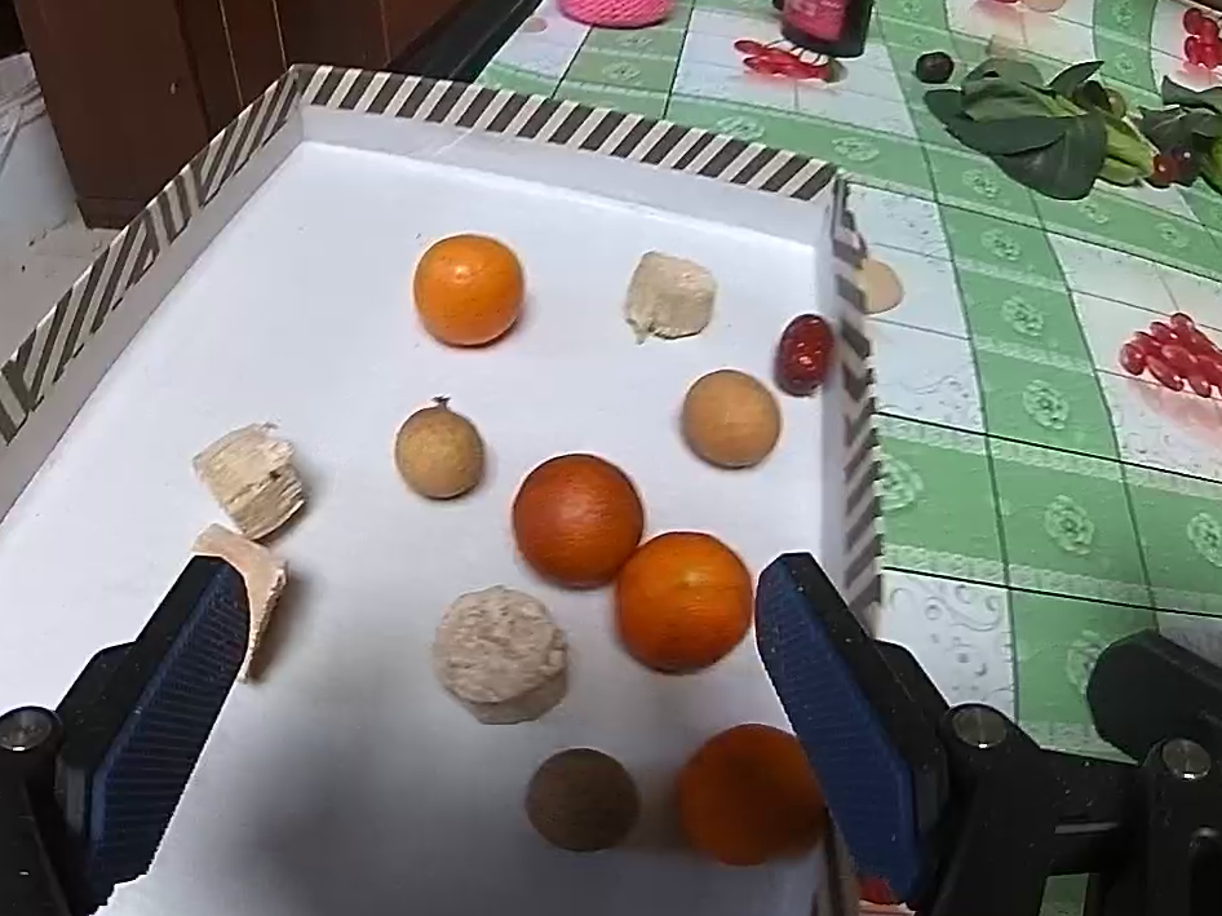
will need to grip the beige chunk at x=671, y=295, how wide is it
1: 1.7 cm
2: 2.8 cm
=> 2
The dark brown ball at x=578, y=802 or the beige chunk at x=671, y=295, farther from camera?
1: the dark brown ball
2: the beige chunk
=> 2
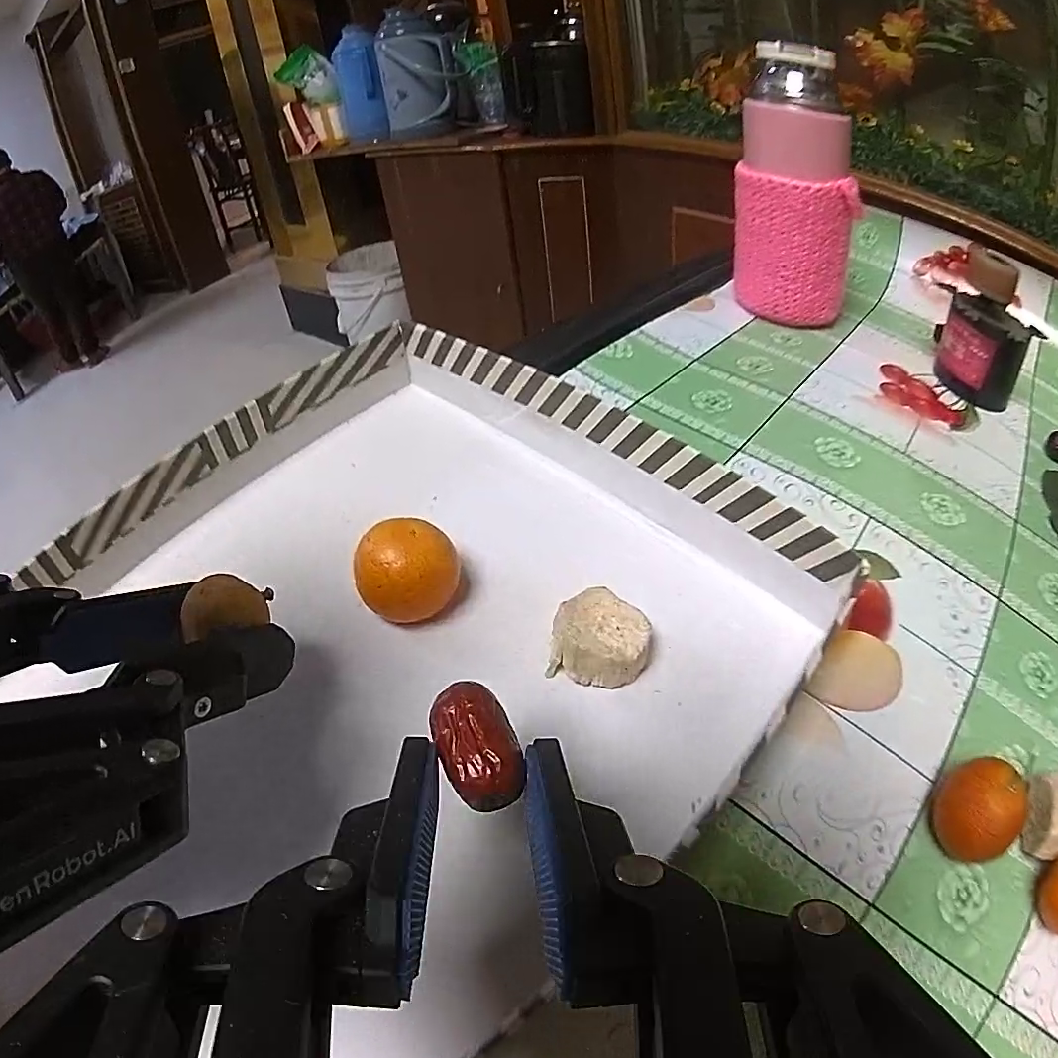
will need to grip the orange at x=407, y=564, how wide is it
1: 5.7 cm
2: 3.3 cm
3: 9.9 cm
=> 2
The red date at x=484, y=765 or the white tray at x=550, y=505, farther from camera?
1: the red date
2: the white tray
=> 2
